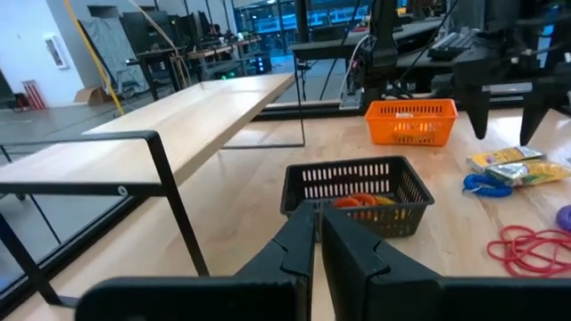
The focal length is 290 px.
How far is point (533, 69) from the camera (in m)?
0.344
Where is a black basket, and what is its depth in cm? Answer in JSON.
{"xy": [319, 182], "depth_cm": 39.7}
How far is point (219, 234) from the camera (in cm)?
37.0
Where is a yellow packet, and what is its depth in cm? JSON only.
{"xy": [536, 172], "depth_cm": 36.3}
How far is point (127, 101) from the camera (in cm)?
372.2
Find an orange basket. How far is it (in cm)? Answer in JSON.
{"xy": [413, 121], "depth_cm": 50.8}
